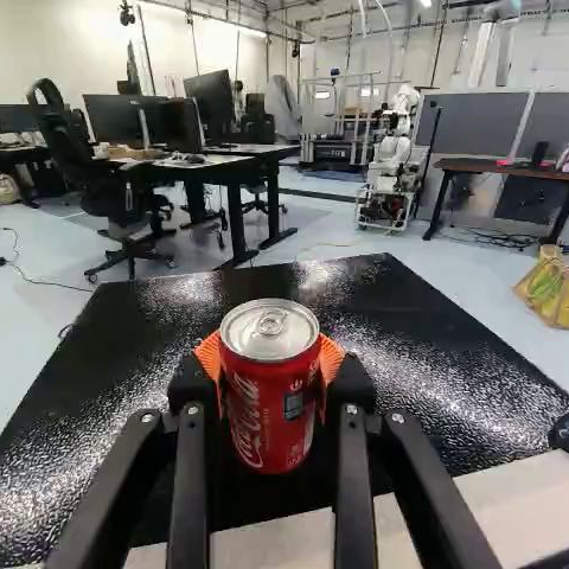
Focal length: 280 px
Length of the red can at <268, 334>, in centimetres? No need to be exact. 11 centimetres
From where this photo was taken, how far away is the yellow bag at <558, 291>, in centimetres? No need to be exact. 150 centimetres
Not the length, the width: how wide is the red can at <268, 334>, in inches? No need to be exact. 2 inches
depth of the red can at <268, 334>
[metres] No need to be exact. 0.15 metres
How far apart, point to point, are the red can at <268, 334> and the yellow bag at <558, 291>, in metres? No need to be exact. 2.06 metres
